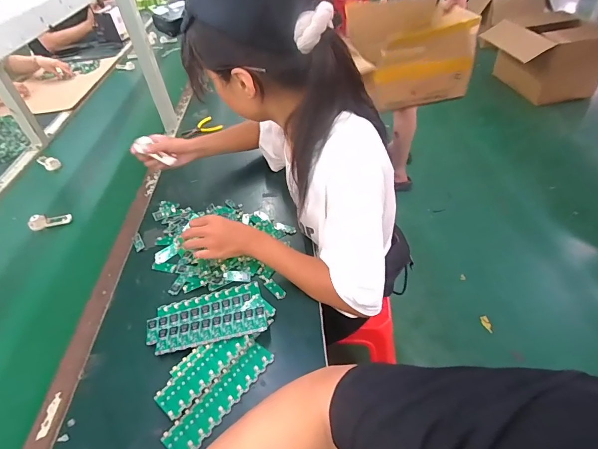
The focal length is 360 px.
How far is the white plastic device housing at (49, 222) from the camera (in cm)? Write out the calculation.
Edge pixels: (27, 223), (71, 222)
True size ≈ 10.5 cm
Apparent size = sqrt((71 - 27)^2 + (223 - 222)^2) = 44 px
Distance from the camera = focal length * true size / apparent size = 360 * 10.5 / 44 = 85.9 cm
